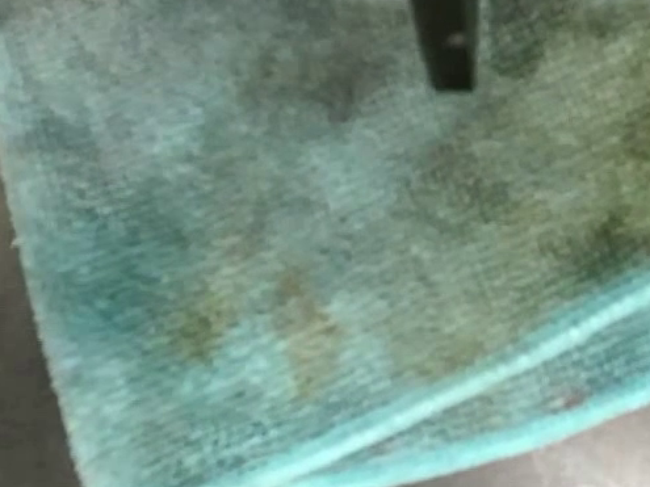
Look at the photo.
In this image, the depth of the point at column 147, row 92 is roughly 7 inches.
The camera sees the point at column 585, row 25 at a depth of 6 inches.
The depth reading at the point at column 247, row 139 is 7 inches.
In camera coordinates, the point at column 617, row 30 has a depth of 6 inches.
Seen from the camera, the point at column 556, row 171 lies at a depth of 6 inches.
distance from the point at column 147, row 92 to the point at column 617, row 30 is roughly 3 inches
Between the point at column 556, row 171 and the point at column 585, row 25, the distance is 1 inch.
